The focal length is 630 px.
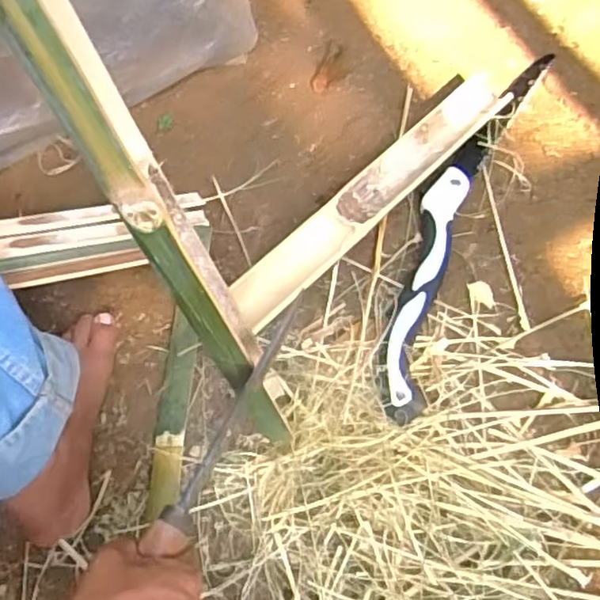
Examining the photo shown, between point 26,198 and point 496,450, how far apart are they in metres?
0.635

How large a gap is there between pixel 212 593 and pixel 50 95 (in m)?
0.440

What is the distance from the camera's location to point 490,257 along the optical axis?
0.745 metres

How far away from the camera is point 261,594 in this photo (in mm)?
564

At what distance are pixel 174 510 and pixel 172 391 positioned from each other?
0.737ft

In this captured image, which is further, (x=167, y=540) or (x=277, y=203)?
(x=277, y=203)

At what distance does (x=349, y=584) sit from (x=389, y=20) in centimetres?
80.9

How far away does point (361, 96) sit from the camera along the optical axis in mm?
880

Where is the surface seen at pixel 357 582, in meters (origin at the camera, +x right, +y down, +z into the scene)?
(0.051, 0.251, 0.561)

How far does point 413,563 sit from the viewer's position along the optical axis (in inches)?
22.30

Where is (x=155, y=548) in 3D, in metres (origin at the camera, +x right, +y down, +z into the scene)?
(-0.097, 0.167, 0.423)

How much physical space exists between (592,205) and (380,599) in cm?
52.6

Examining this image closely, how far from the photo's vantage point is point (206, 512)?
23.83 inches

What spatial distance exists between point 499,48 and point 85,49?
2.327 feet

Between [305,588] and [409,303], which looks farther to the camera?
[409,303]

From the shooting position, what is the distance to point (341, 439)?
626 millimetres

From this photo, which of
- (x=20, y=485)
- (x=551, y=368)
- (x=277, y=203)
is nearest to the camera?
(x=20, y=485)

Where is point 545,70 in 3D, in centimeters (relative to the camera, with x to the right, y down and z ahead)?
(35.0, -32.7, 89.9)

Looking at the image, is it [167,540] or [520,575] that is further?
[520,575]

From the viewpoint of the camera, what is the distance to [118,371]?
26.72 inches

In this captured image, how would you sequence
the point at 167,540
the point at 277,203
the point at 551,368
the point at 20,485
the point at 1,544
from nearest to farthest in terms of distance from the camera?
the point at 167,540
the point at 20,485
the point at 1,544
the point at 551,368
the point at 277,203

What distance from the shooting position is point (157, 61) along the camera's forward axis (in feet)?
2.712

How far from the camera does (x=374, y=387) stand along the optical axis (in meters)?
0.656
